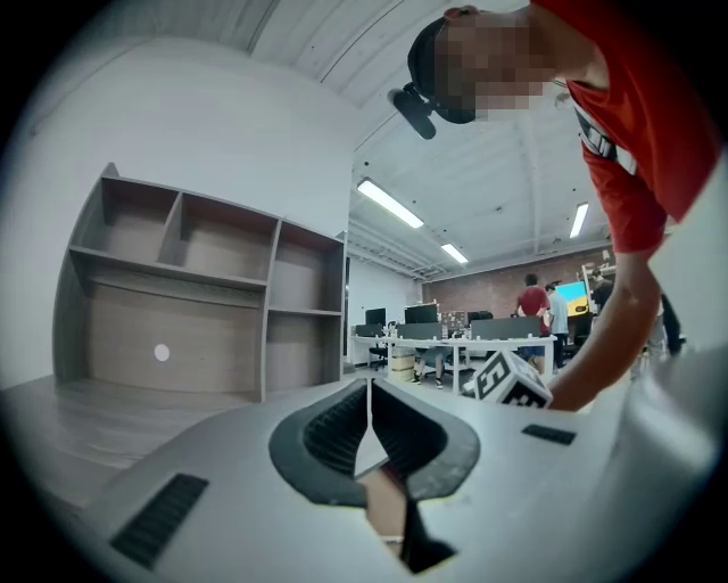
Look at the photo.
How far does the camera sit from the spot at (353, 281)?
[1] 733.7 cm [2] 406.8 cm
2
The spot at (420, 351) vs the spot at (275, 232): is the first one farther from the camera?
[1] No [2] Yes
2
Tell me how far into the scene the spot at (265, 240) sits, measured from the camera.
[1] 95.9 cm [2] 163.5 cm [3] 279.0 cm [4] 56.2 cm
4
How far from the camera would you say the spot at (220, 183) is?
[1] 28.5 cm [2] 47.0 cm [3] 17.2 cm
2
Depth reading at the spot at (373, 277)?
[1] 449.0 cm [2] 249.8 cm
1
Please estimate how far the spot at (220, 183) lies from the spot at (353, 281).
[1] 571.5 cm [2] 361.0 cm
2
What's the depth of the spot at (338, 247) in this frame?
[1] 32.3 cm [2] 67.4 cm
2
